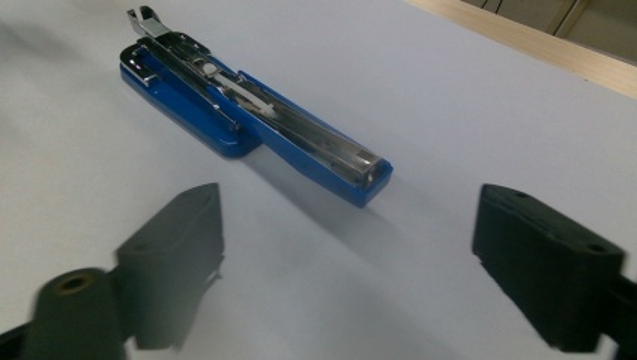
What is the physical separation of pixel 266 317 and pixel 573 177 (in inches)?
7.72

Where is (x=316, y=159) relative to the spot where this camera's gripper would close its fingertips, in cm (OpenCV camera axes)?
(-1.0, -1.6, 3.9)

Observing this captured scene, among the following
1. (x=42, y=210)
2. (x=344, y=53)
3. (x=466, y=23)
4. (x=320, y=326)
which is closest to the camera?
(x=320, y=326)

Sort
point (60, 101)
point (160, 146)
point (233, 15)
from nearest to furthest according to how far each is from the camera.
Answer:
point (160, 146), point (60, 101), point (233, 15)

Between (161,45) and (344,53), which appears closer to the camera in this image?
(161,45)

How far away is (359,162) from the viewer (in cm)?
14.6

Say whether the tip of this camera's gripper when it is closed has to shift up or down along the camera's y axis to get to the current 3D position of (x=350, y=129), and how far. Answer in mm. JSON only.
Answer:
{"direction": "up", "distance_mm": 39}

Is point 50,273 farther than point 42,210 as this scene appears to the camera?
No

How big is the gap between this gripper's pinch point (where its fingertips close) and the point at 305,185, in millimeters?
75

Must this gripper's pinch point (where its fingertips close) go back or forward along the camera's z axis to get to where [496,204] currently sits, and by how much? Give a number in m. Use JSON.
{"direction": "back", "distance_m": 0.027}

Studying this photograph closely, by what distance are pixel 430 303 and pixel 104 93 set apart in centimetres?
24.6

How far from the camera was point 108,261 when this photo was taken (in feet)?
0.503

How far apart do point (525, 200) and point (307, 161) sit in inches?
3.73

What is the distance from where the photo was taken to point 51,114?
0.701 feet

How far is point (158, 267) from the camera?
0.204 ft

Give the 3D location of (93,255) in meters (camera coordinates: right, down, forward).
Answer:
(-0.107, 0.037, 0.155)

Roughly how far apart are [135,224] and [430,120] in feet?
0.627

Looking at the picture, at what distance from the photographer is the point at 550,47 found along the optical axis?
0.333 metres

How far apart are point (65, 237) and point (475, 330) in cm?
19.7

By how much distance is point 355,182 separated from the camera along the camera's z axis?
142 mm

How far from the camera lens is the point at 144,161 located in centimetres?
19.2

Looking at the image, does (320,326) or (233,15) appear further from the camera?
(233,15)

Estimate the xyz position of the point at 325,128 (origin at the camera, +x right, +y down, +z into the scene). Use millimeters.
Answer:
(4, -25, 162)

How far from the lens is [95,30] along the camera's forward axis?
0.280 m

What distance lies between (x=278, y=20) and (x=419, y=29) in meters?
0.132

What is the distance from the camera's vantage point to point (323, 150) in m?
0.153

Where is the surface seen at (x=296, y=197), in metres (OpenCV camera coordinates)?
(-0.012, 0.010, 0.180)
